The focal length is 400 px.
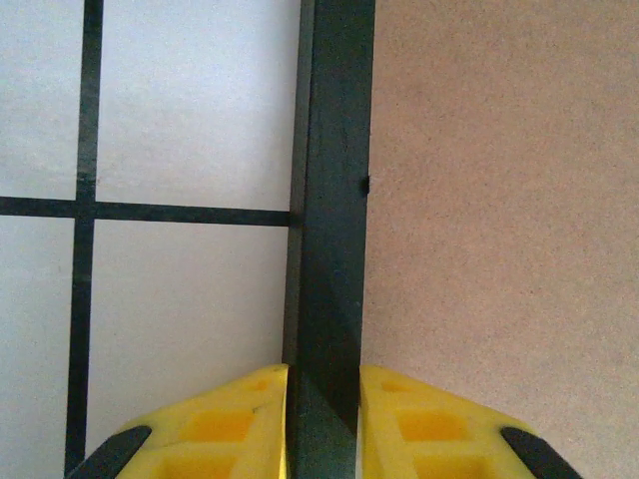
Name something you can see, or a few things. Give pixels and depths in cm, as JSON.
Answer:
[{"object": "backing board", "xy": [499, 200], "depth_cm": 11.3}]

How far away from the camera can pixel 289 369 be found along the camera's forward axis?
87mm

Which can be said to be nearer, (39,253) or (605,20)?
(39,253)

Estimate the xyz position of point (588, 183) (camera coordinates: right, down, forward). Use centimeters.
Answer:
(8.6, -1.9, 12.3)

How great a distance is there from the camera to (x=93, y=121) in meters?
0.086

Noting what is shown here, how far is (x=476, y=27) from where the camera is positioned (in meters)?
0.114

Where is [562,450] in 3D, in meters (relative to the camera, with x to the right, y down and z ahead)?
(0.074, 0.063, 0.118)

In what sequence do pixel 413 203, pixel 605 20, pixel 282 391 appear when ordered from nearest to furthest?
1. pixel 282 391
2. pixel 413 203
3. pixel 605 20

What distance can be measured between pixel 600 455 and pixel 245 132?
143 millimetres

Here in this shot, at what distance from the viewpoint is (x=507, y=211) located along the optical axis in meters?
0.114

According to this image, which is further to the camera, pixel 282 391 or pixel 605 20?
pixel 605 20

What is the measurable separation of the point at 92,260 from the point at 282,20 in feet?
0.243

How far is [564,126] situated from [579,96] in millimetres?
13

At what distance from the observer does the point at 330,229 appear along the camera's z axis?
0.292ft

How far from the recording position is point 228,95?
0.313 feet

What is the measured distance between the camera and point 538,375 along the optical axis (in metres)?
0.116

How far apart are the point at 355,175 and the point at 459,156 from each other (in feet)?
0.123

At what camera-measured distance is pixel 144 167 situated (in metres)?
0.089
